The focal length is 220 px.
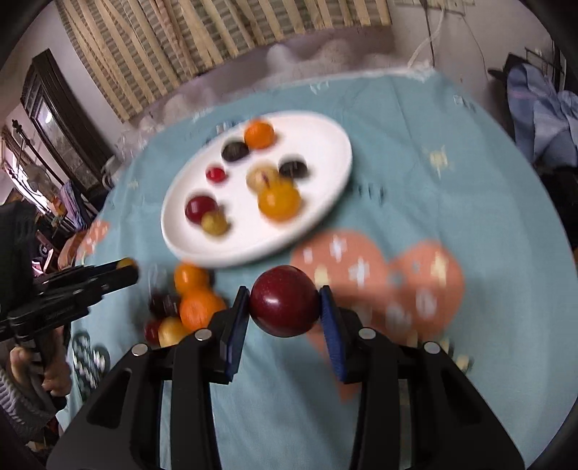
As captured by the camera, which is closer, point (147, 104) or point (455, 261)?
point (455, 261)

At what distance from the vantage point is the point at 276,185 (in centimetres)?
20.7

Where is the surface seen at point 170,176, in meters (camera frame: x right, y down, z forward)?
(-0.228, -0.117, 0.386)

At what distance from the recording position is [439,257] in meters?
0.147

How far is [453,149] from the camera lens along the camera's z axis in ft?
0.637

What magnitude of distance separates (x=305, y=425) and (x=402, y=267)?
14.4 cm

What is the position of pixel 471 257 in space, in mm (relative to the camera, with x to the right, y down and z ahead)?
(151, 17, 134)

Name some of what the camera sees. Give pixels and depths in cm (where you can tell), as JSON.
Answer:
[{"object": "white plate", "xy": [325, 202], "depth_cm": 18.5}, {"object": "cabinet", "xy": [54, 130]}, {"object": "dark red plum", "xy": [285, 301], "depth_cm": 10.6}]

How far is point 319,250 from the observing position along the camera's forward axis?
0.199 m

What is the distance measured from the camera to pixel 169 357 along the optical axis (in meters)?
0.066

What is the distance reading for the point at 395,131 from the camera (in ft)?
0.794

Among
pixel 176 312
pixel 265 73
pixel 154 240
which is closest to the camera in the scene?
pixel 176 312

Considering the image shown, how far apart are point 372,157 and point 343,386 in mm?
231

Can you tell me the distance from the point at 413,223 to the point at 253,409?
206 millimetres

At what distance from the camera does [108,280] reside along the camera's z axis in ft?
0.475

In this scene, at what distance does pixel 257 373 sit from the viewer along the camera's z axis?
15.5 centimetres

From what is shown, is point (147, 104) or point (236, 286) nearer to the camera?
point (236, 286)

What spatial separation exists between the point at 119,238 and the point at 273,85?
91.4 centimetres
